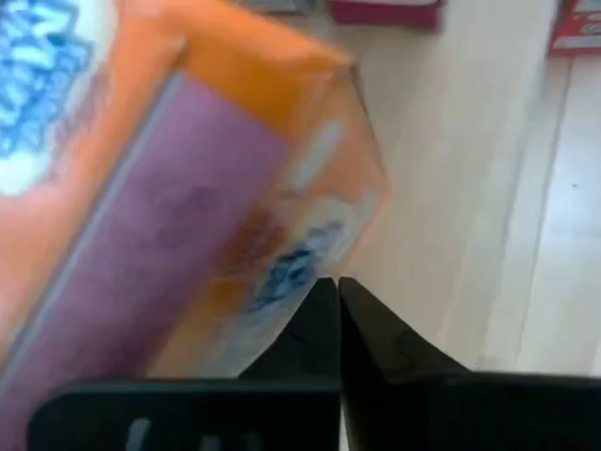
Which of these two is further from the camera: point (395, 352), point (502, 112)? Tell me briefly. The farther one is point (502, 112).
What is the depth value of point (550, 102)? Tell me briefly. 0.265 m.
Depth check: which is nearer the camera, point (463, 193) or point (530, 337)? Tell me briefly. That's point (463, 193).
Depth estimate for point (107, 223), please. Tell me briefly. That's 0.060 m.
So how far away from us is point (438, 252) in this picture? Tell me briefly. It's roughly 0.138 m from the lens.
